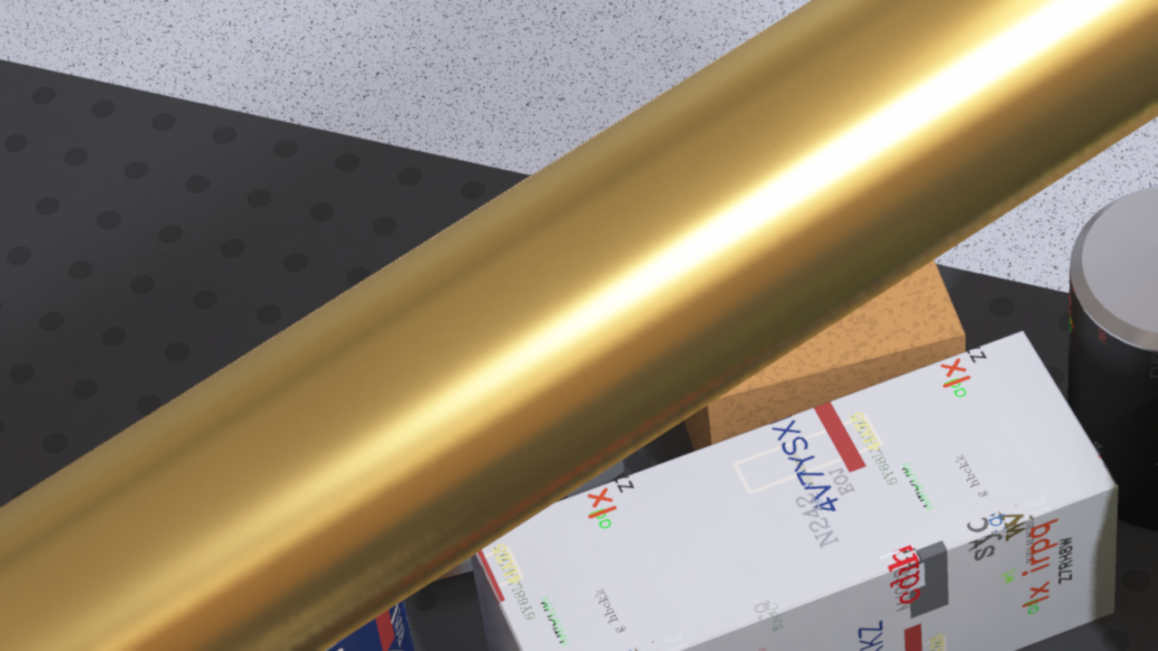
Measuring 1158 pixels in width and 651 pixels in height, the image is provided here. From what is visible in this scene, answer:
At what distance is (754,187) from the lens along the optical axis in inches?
27.57

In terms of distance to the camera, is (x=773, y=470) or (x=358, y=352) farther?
(x=773, y=470)

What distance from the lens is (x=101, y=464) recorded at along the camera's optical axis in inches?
27.38

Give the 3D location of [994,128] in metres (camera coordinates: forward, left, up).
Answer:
(0.709, -0.076, 0.036)

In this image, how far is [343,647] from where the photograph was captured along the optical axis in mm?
1267

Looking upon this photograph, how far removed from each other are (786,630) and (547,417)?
1.951ft

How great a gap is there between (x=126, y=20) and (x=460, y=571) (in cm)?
123.1

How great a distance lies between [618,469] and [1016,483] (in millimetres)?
171

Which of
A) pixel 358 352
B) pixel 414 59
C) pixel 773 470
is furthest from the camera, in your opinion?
pixel 414 59

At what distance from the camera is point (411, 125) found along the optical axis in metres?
2.47

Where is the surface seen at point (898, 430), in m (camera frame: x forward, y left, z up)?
(1.312, -0.108, -0.036)

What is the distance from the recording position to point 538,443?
697 millimetres

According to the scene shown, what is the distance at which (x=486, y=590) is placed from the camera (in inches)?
51.27

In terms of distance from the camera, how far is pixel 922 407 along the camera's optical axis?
4.321 feet

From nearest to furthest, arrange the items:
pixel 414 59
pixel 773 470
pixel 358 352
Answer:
pixel 358 352 → pixel 773 470 → pixel 414 59

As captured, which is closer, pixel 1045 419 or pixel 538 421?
pixel 538 421

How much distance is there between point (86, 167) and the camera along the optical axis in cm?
152.3

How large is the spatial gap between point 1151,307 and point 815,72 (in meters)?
0.60

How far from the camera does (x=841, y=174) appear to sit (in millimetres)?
702

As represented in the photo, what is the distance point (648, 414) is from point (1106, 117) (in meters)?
0.10

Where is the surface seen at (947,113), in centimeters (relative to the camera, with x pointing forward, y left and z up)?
(70.6, -6.7, 3.9)

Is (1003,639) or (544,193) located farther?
(1003,639)

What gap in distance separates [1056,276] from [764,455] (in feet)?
3.48
